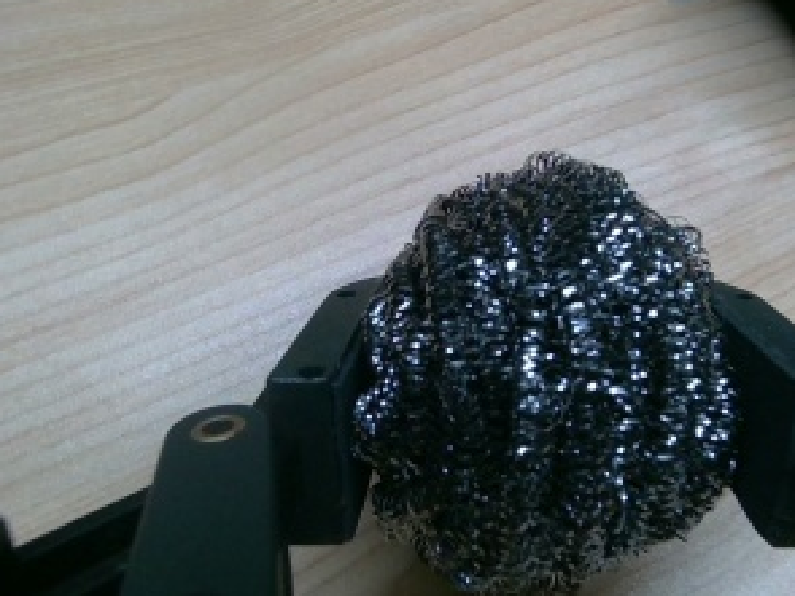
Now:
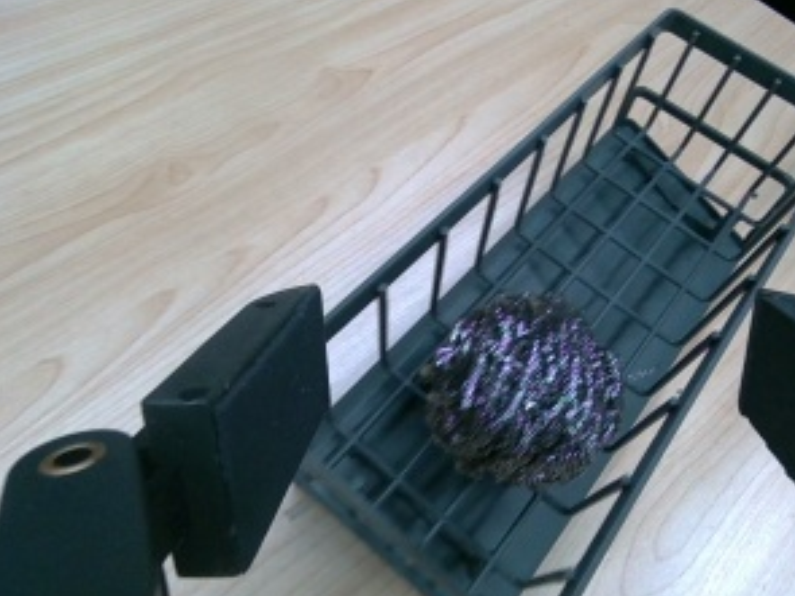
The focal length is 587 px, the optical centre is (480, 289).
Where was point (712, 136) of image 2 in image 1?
out of view
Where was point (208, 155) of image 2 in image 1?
out of view
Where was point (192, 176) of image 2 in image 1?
out of view
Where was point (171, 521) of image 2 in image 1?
on the gripper
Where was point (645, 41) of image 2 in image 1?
out of view
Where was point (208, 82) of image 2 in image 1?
out of view
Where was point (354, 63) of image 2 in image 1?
out of view
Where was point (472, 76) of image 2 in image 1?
out of view
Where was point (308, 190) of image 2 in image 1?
out of view
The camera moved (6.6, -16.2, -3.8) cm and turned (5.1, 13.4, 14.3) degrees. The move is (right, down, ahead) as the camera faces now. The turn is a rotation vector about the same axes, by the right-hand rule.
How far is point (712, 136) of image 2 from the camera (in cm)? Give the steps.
Match in image 1: out of view, so can't triangulate
Estimated depth ≈ 27.4 cm
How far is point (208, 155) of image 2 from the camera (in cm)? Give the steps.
Match in image 1: out of view, so can't triangulate
Estimated depth ≈ 30.2 cm
